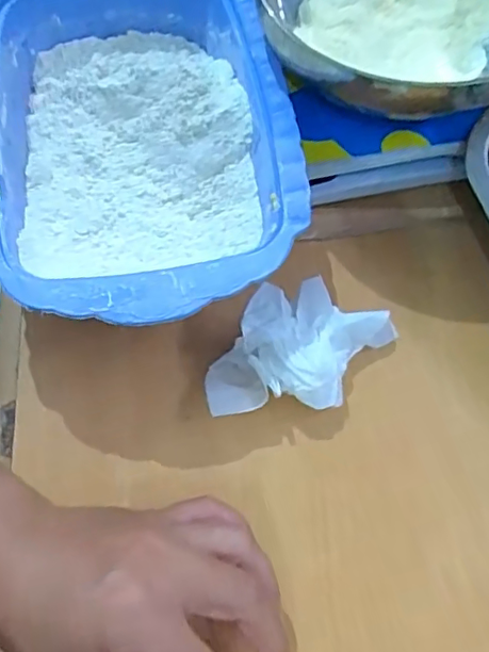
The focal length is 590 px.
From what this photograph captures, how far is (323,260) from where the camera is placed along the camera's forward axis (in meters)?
0.369

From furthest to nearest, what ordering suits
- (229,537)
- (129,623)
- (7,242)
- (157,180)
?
(157,180) → (7,242) → (229,537) → (129,623)

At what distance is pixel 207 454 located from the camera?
1.043 ft

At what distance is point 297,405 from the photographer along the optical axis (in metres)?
0.328

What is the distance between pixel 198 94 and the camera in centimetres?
35.0

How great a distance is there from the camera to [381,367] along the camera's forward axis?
1.134 feet

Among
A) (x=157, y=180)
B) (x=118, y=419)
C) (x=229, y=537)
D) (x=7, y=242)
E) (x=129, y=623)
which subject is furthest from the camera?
(x=157, y=180)

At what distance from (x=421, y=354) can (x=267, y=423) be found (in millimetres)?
97

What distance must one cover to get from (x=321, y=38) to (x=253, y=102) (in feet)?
0.187

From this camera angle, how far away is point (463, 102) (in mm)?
306

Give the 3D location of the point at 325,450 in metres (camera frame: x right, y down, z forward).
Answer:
(0.041, 0.064, 0.328)

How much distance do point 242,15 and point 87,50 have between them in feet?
0.378

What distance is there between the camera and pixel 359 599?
0.306m

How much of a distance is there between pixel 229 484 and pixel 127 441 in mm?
58

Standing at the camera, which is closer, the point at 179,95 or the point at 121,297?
the point at 121,297

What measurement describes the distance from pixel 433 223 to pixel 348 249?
0.183ft

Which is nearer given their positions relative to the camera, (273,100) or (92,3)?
(273,100)

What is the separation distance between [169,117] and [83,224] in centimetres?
8.6

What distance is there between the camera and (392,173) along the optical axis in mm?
364

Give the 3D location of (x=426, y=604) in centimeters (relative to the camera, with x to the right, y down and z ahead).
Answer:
(8.4, 13.1, 30.7)

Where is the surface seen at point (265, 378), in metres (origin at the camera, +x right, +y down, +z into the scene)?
(0.009, 0.026, 0.311)

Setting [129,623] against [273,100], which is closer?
[129,623]

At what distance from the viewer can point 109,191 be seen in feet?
1.150
